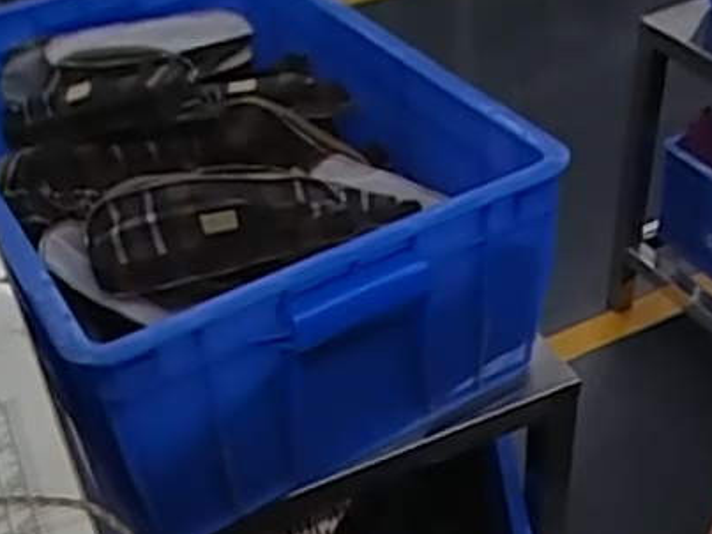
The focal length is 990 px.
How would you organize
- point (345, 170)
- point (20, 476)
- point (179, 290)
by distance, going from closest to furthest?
point (20, 476), point (179, 290), point (345, 170)

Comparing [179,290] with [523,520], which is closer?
[179,290]

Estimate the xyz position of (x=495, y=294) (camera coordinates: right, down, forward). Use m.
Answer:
(0.103, 0.020, 0.728)

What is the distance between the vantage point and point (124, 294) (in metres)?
0.681

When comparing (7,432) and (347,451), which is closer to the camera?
(7,432)

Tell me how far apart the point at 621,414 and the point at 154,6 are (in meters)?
0.760

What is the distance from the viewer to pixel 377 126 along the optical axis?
33.32 inches

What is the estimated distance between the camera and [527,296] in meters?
0.748

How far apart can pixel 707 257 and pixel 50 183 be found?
998 millimetres

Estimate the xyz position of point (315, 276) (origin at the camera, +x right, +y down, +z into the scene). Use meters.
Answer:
(-0.024, 0.006, 0.606)

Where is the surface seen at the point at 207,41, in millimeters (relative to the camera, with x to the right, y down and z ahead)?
(-135, -205, 946)

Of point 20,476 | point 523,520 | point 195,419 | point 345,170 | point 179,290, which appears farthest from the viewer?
point 523,520

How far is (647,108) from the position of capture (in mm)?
1259

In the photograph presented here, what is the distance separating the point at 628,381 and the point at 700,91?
0.396 meters

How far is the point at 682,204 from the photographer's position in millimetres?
1394

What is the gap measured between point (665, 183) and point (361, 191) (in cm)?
76.4

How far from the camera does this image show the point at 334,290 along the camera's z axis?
61.9cm

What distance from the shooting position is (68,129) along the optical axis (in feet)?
2.666

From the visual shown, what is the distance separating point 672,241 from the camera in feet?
4.712

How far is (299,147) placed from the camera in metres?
0.844

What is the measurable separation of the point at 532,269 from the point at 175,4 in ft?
1.573

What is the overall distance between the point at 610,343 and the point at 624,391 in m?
0.116

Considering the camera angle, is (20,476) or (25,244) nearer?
(20,476)
